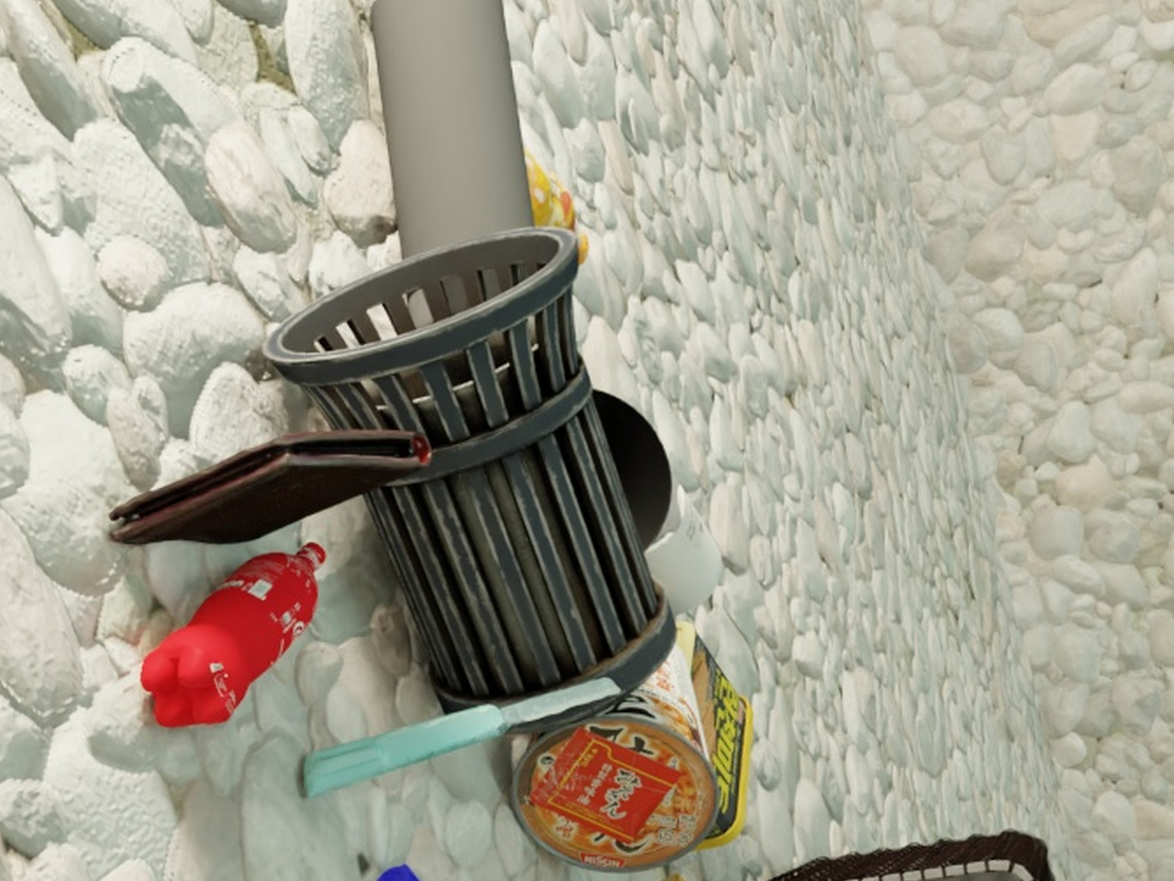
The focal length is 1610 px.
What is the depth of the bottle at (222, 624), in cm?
72.3
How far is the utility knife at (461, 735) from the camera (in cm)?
79.7
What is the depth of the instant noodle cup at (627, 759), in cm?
99.9
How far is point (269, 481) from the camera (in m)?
0.698
